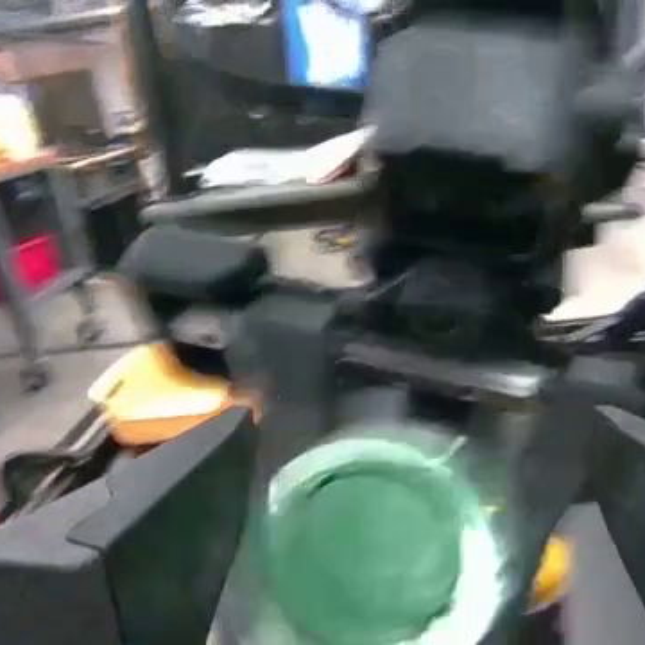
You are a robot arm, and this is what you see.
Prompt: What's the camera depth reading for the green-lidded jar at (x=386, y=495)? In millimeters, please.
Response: 94

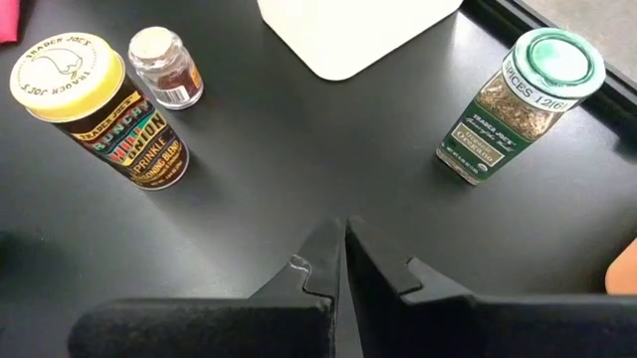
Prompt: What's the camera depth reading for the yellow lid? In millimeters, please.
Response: 153

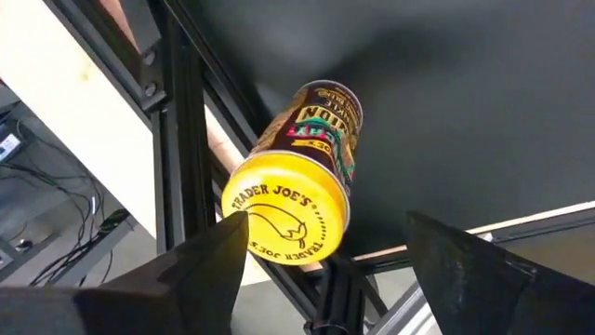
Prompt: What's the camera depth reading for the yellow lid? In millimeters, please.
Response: 106

